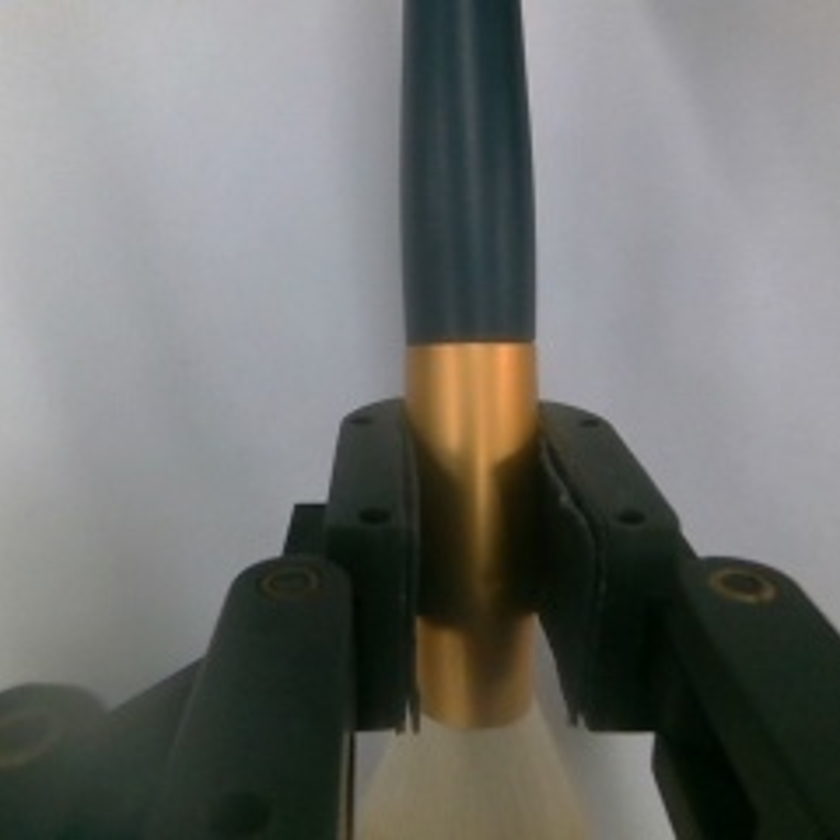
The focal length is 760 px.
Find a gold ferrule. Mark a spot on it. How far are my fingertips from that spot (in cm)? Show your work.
Where the fingertips would meet: at (461, 463), depth ≈ 11.2 cm
Gold ferrule: at (470, 379), depth ≈ 8.4 cm
Ahead = object depth - fingertip depth = 8.4 - 11.2 = -2.8 cm
Right of the fingertips ≈ -0.1 cm
Down from the fingertips ≈ -1.1 cm
Total distance = √(ahead² + right² + down²) = √((-2.8)² + (-0.1)² + (-1.1)²) = 3.0 cm
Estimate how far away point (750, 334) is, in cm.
14.1
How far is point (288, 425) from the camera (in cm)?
14.6
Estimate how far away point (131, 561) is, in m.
0.15
